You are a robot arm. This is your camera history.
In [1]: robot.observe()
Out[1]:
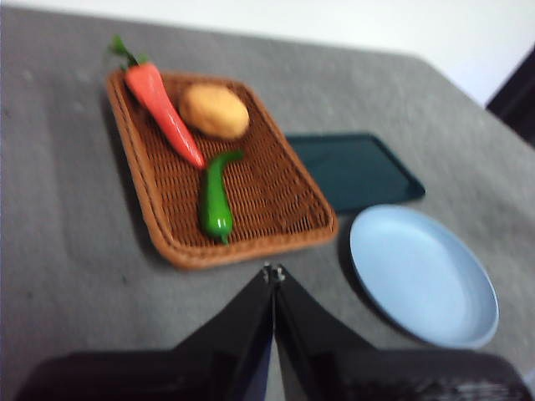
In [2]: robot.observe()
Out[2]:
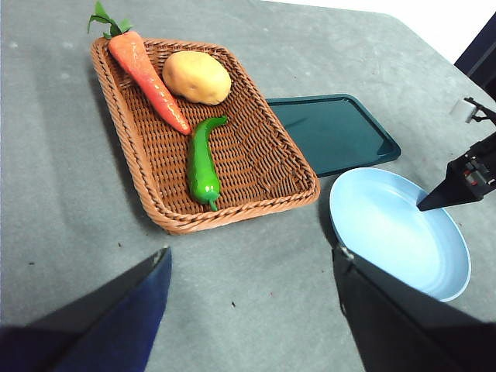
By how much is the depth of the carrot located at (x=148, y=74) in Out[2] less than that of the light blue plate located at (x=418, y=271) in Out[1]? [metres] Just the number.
0.071

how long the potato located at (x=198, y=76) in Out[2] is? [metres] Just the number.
0.090

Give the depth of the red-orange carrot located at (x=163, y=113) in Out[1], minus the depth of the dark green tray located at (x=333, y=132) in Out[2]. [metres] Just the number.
-0.134

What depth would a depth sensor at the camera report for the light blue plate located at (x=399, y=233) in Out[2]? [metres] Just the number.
0.471

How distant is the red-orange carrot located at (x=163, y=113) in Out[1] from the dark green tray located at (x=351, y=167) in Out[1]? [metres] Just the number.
0.294

